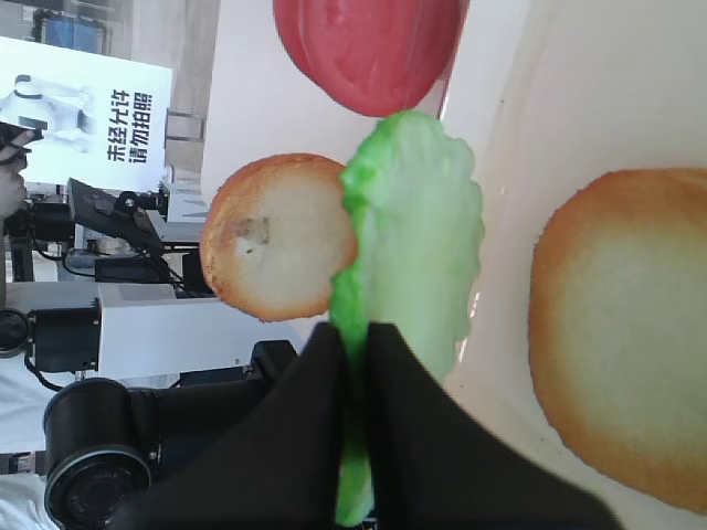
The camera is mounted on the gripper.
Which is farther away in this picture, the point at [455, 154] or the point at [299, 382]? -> The point at [455, 154]
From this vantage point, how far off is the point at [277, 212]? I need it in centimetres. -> 27.1 cm
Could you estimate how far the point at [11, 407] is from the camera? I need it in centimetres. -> 160.5 cm
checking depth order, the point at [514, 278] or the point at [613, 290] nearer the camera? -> The point at [613, 290]
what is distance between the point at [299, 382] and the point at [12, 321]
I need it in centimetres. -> 85.6 cm
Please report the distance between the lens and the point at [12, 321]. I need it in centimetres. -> 78.8 cm
